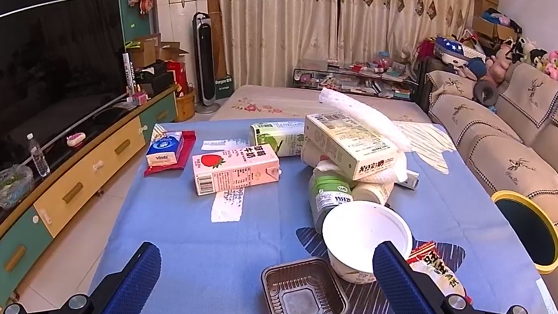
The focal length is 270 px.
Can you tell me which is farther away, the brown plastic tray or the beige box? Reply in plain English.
It's the beige box.

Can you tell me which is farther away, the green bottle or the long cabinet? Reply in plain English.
It's the long cabinet.

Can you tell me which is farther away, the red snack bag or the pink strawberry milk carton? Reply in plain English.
It's the pink strawberry milk carton.

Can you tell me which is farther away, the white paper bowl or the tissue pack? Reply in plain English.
It's the tissue pack.

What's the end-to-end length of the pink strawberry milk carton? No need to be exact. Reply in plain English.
Approximately 124 millimetres.

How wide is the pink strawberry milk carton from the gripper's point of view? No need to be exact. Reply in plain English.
About 65 millimetres across.

